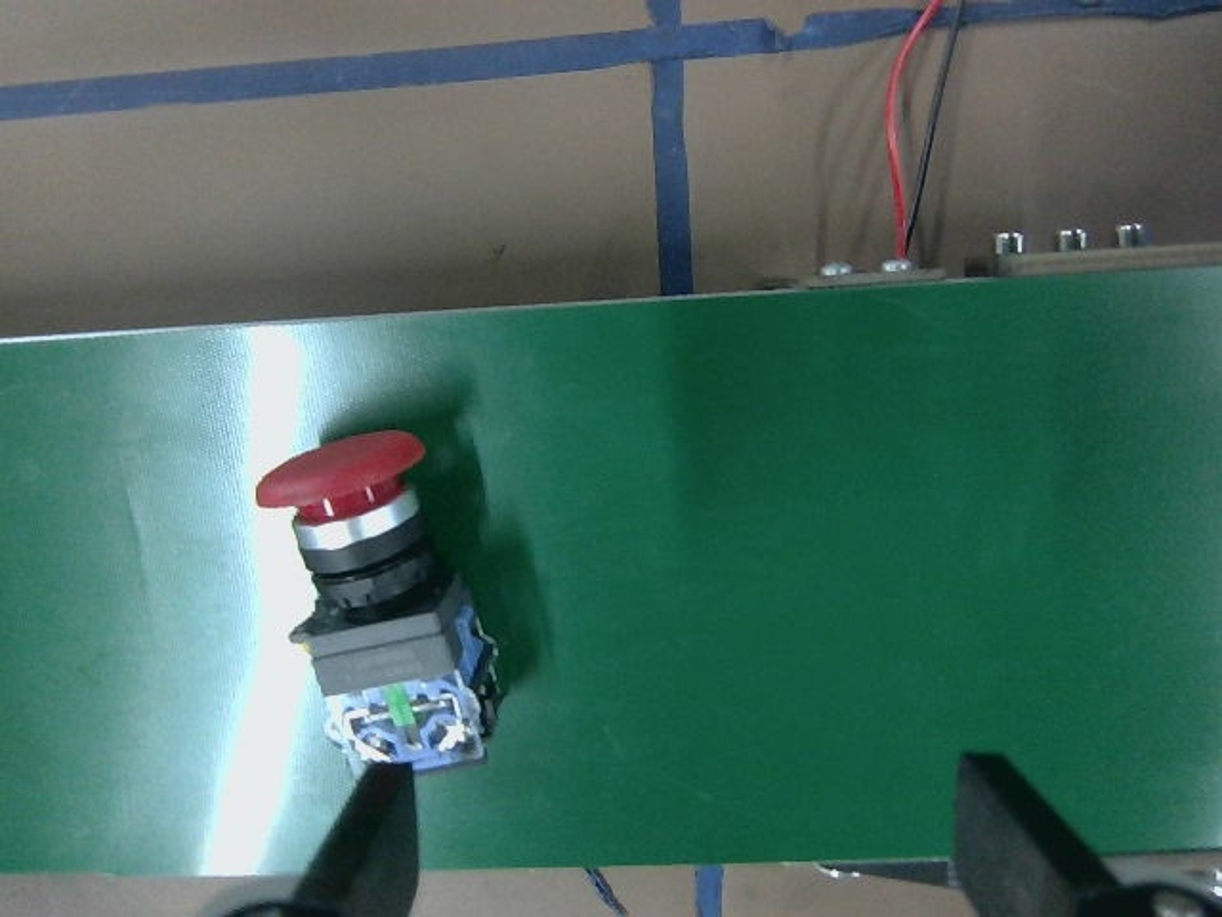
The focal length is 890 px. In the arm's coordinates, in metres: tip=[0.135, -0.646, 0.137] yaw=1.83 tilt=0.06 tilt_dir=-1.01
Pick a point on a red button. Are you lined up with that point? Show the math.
Red button: pixel (340, 478)
Going straight down, the gripper lands at: (676, 644)
Offset right in the image ≈ -0.074 m
Offset up in the image ≈ 0.050 m
Image right, in the arm's axes = (cos(yaw), sin(yaw)) = (cos(1.83), sin(1.83)) = (-0.256, 0.967)
Image up, in the arm's axes = (-sin(yaw), cos(yaw)) = (-0.967, -0.256)
Move = offset right × image right + offset up × image up = -0.074 × (-0.256, 0.967) + 0.050 × (-0.967, -0.256) = (-0.029, -0.084) m
Goal = tip + move = (0.135, -0.646) + (-0.029, -0.084) = (0.106, -0.730) m
Length of the move = √((-0.029)² + (-0.084)²) = 0.089 m
Lined up (within 0.02 m)? 0.089 ≥ 0.02, so no
